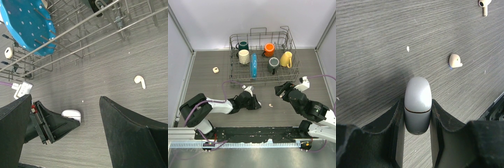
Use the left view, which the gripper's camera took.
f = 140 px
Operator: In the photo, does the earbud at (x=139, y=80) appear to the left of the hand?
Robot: No.
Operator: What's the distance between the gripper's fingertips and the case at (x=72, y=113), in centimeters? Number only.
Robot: 22.7
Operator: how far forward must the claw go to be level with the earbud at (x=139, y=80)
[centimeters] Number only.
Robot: 11.6
